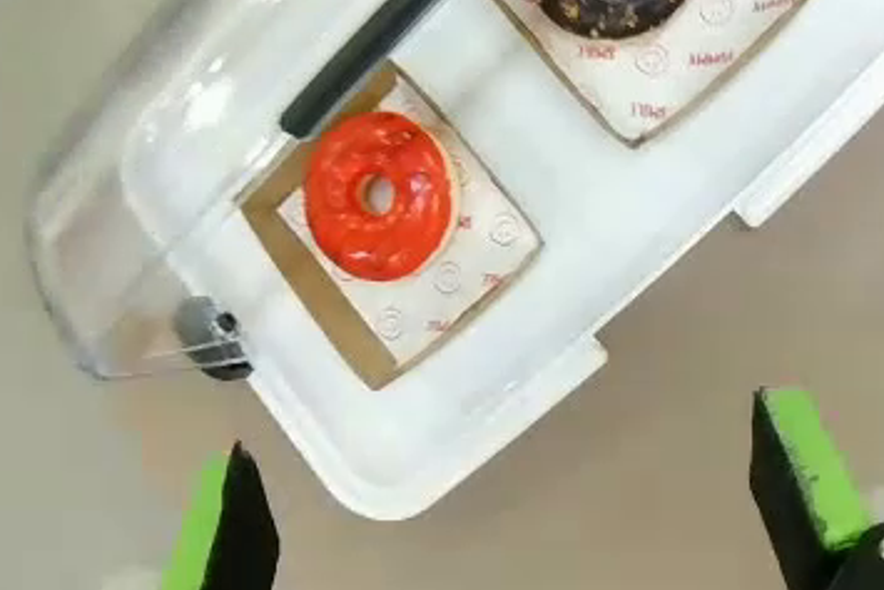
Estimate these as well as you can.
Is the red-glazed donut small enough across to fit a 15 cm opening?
Yep
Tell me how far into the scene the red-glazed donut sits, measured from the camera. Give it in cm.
Roughly 49.3 cm
